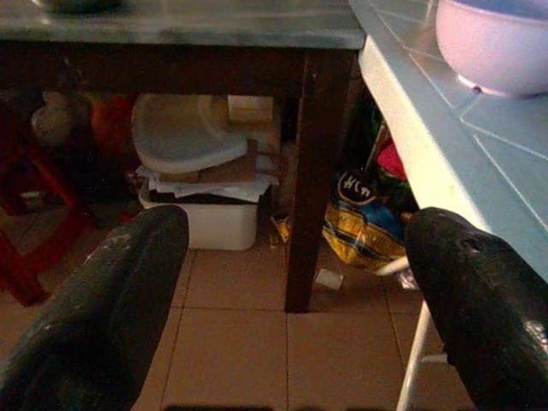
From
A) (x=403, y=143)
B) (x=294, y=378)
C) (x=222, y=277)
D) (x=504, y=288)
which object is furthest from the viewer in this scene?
(x=222, y=277)

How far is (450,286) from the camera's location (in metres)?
0.078

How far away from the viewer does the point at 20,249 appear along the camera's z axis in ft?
3.177

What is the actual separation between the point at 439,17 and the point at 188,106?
0.844 meters

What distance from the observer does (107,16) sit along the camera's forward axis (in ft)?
1.389

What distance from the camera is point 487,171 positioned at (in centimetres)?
21.1

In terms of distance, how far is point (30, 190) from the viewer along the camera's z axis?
40.95 inches

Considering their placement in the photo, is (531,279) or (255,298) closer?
(531,279)

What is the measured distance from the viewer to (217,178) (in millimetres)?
862

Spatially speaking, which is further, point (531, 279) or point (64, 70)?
point (64, 70)

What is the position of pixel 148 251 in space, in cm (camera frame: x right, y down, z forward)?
(-2.7, 1.0, 7.3)

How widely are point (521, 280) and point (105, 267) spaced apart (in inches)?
3.05

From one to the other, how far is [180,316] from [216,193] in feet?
1.037

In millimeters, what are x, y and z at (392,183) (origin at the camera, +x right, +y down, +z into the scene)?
(300, -56, 921)

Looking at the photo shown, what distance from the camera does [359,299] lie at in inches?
35.46

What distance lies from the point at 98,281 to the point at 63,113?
1.131m

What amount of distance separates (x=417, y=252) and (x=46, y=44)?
0.491 metres

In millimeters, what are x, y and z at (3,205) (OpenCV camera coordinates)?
(-799, 0, 1010)

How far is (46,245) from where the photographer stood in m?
0.851

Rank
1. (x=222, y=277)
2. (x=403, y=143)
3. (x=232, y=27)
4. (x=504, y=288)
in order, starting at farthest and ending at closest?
(x=222, y=277) > (x=232, y=27) > (x=403, y=143) > (x=504, y=288)

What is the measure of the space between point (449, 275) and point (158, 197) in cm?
85.7

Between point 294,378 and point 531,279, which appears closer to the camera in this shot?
point 531,279

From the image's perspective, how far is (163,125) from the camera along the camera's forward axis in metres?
0.957
